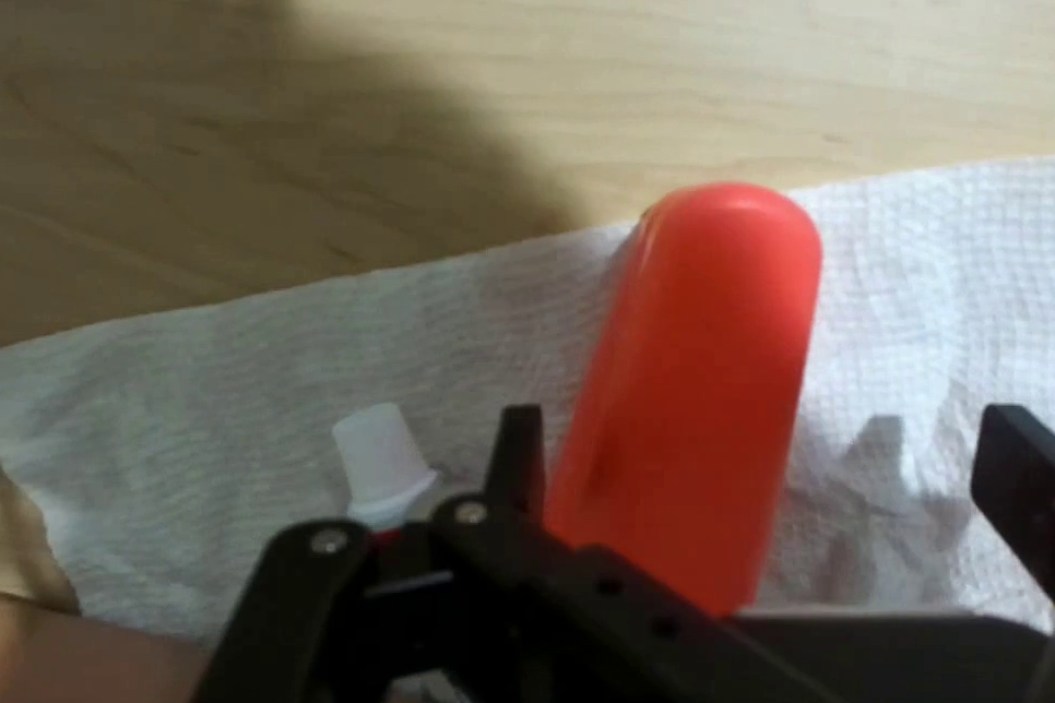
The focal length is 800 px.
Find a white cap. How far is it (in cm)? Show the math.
Location: (379, 456)
Edges: (346, 484), (419, 447)
Size in pixels = √((419 - 346)² + (484 - 447)²) = 82 px
Real size ≈ 1.9 cm
Depth = focal length · real size / size in pixels = 800 · 1.9 / 82 = 18.5 cm
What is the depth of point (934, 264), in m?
0.19
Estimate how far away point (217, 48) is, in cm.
18.3
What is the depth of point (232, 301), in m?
0.20
